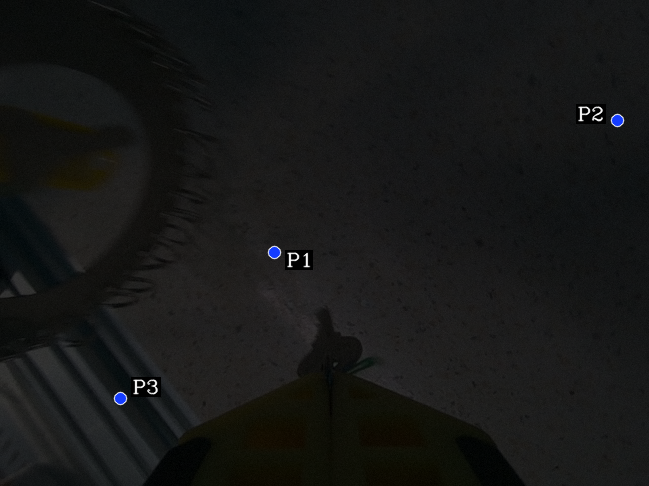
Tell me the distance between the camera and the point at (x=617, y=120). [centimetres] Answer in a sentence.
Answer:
The photo places the point at (x=617, y=120) at a depth of 16.3 cm.
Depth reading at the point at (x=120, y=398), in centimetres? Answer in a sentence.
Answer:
The z-distance from the camera to the point at (x=120, y=398) is 26.4 cm.
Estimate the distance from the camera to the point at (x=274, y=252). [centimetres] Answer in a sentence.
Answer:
In camera coordinates, the point at (x=274, y=252) has a depth of 21.7 cm.
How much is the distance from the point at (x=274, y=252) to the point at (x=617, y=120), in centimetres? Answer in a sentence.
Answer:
Measured point to point, the point at (x=274, y=252) and the point at (x=617, y=120) are 16.8 cm apart.
